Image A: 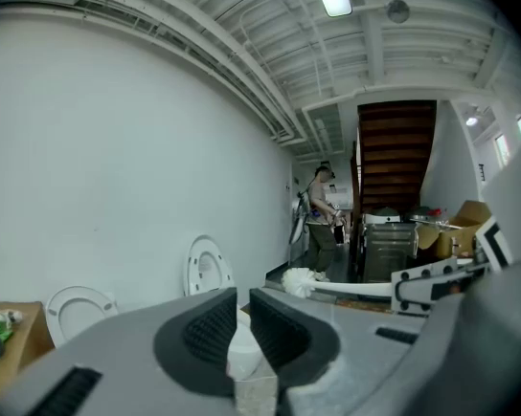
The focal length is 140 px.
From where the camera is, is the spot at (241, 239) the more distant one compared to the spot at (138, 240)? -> Yep.
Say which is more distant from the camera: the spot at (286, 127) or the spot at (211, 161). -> The spot at (286, 127).
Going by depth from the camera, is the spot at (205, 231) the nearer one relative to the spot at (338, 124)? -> Yep.
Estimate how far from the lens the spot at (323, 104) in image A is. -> Approximately 1.58m.
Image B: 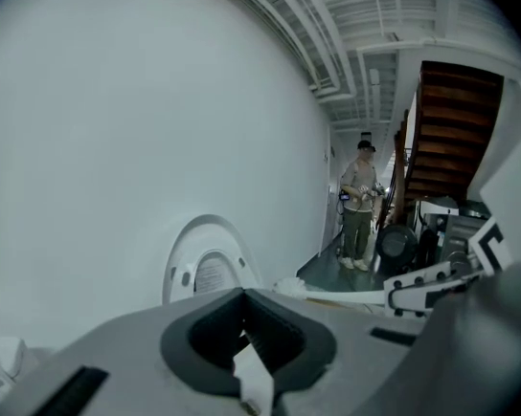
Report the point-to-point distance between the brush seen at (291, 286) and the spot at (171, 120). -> Approximately 0.62m.
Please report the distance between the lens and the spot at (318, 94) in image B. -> Approximately 1.59m.
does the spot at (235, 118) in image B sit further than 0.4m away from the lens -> Yep.
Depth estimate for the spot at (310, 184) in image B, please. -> Approximately 1.50m.
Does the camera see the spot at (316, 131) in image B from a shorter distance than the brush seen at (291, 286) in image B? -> Nope.
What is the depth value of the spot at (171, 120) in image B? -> Approximately 0.39m.
